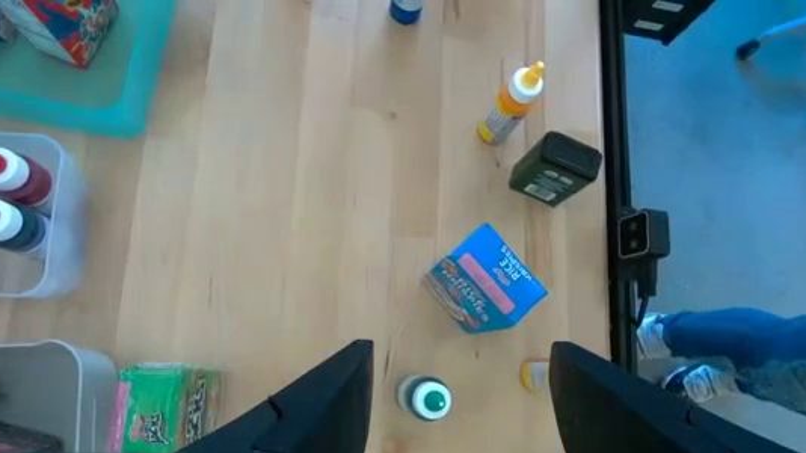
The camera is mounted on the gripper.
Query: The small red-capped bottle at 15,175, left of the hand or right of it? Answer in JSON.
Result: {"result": "left"}
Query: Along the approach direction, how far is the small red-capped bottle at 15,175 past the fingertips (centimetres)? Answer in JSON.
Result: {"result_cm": 24.6}
